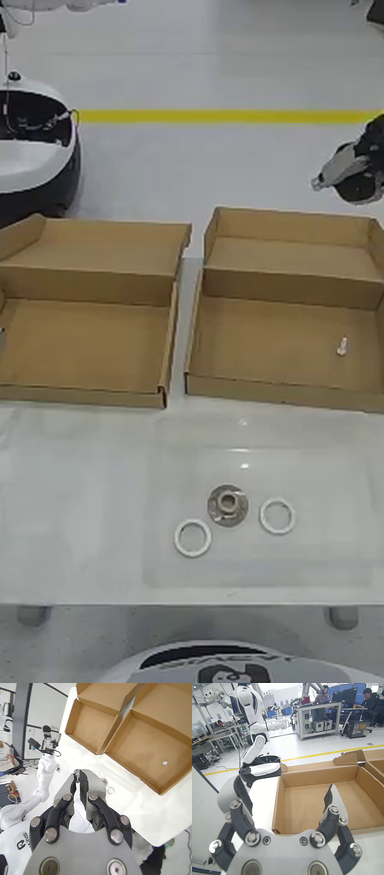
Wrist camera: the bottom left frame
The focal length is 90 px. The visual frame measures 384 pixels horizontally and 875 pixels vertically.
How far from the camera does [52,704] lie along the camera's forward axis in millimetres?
706

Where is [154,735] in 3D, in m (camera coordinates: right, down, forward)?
(0.255, -0.191, 0.387)

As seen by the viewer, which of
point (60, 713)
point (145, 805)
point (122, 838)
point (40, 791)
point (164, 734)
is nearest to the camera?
point (122, 838)

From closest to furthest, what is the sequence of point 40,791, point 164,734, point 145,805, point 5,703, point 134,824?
point 164,734, point 145,805, point 134,824, point 40,791, point 5,703

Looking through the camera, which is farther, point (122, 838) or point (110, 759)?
point (110, 759)

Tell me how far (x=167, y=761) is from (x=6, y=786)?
15.371 ft

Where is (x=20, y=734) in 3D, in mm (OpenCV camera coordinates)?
(-692, -411, 683)

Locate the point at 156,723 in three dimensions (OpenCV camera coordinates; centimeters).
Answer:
(23.8, -21.8, 34.4)

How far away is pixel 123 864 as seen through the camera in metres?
0.049

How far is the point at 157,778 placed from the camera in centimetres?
41.6

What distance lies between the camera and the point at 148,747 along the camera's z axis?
409mm

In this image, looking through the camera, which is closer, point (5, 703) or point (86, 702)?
point (86, 702)

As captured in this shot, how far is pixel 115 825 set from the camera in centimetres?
6.7

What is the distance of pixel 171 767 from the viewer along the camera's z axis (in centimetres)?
38.1

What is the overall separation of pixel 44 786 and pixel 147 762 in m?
0.671

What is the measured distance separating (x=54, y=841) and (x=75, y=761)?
25.91 inches

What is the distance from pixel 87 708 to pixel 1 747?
3797 mm

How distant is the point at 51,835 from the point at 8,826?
22.50 inches

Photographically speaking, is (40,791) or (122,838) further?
(40,791)

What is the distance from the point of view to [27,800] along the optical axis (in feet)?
1.793

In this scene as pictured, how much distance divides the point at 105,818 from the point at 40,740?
106.2 cm

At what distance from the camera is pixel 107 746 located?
43.8 centimetres

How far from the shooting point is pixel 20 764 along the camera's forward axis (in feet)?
5.816
